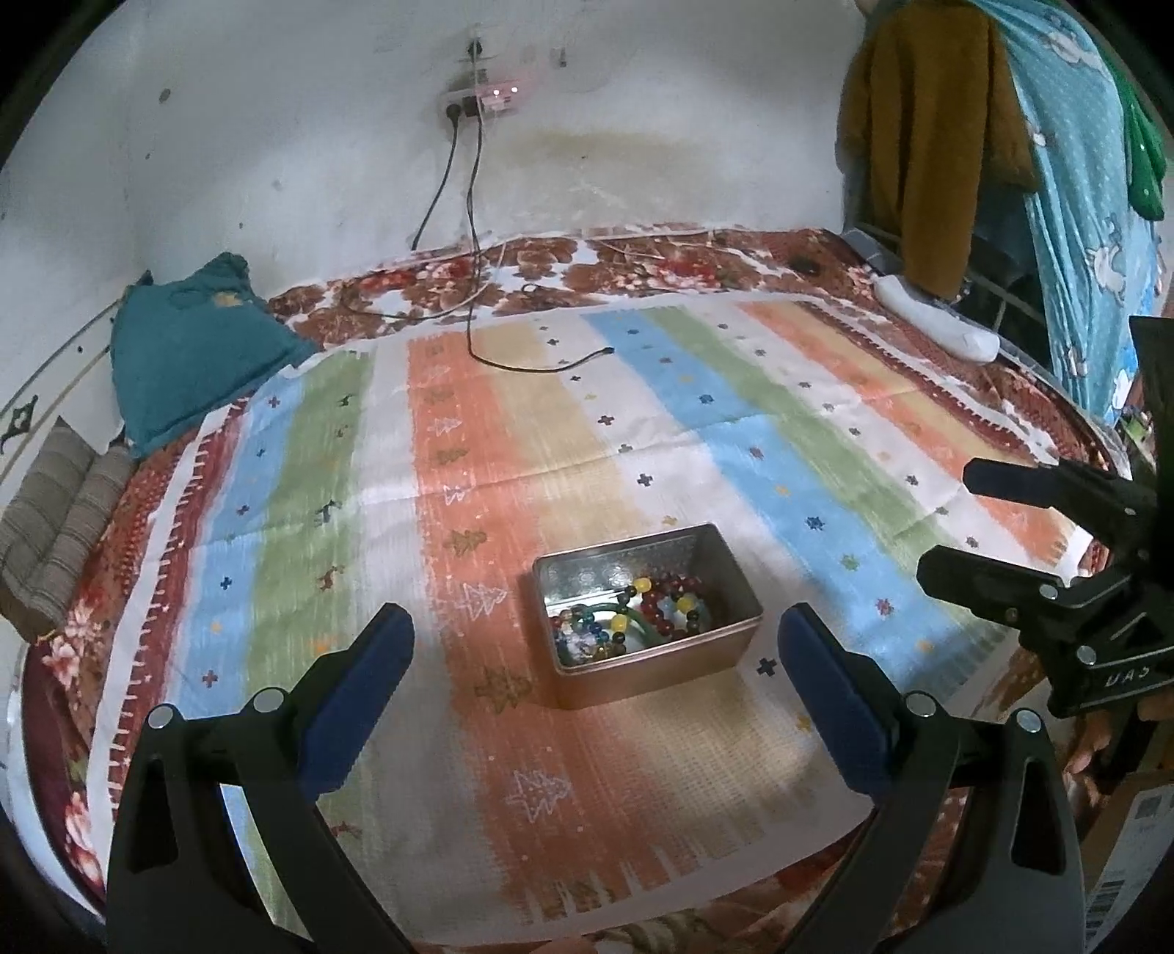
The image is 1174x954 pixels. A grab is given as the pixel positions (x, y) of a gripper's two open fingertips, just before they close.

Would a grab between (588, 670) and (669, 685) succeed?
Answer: No

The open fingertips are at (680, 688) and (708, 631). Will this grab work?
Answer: No

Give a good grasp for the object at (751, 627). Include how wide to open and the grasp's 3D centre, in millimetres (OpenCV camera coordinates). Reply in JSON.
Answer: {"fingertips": [[641, 641], [672, 701]], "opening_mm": 49, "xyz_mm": [40, 120, 274]}

